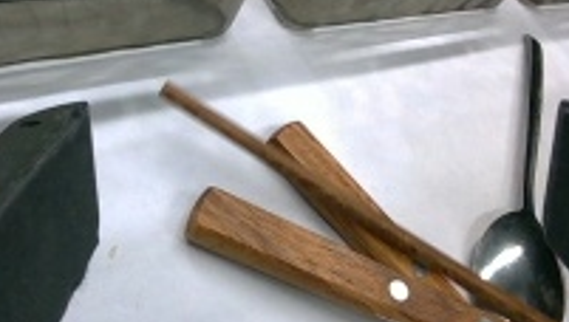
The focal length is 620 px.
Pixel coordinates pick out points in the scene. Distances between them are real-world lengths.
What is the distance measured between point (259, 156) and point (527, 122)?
148mm

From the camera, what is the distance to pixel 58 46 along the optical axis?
0.180 meters

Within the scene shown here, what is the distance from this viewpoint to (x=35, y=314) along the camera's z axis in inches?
3.13

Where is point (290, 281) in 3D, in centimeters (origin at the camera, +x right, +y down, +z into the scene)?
(0.1, 3.3, 17.4)

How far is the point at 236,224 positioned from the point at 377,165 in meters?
0.072

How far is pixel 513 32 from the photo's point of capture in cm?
32.1

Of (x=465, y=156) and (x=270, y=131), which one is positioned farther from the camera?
(x=465, y=156)

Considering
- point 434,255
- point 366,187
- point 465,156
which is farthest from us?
point 465,156

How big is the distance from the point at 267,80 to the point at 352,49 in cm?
5.0

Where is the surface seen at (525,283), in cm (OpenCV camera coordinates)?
(8.2, 4.2, 21.7)

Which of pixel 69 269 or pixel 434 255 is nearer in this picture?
pixel 69 269

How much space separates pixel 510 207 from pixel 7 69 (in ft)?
0.613

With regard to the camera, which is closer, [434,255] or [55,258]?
[55,258]

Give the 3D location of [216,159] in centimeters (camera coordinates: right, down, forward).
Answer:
(-2.1, -0.1, 19.4)

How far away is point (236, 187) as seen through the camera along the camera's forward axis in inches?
7.55

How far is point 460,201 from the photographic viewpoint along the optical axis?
232 mm

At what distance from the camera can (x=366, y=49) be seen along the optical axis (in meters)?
0.258

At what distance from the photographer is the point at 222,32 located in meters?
0.220

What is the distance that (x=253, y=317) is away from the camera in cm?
17.2

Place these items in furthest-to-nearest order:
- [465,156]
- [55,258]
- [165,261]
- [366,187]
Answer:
[465,156], [366,187], [165,261], [55,258]

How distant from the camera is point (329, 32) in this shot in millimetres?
254

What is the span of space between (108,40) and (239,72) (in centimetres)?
4.9
